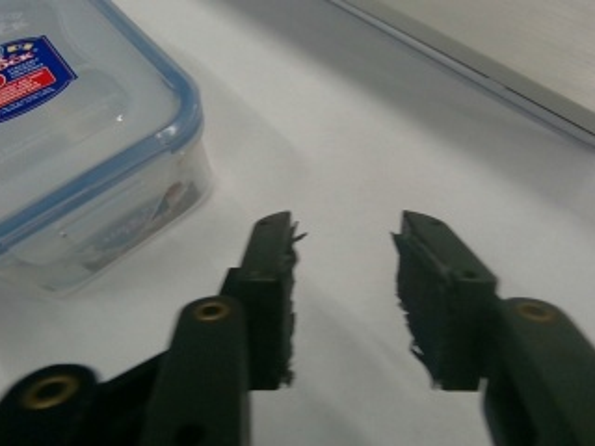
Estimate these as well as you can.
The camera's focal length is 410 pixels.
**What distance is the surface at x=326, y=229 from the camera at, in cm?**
16.5 cm

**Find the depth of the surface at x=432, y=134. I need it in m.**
0.187 m

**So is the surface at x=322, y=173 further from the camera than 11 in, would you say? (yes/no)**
No

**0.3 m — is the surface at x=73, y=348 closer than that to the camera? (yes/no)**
Yes

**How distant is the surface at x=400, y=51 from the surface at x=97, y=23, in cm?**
14.6 cm

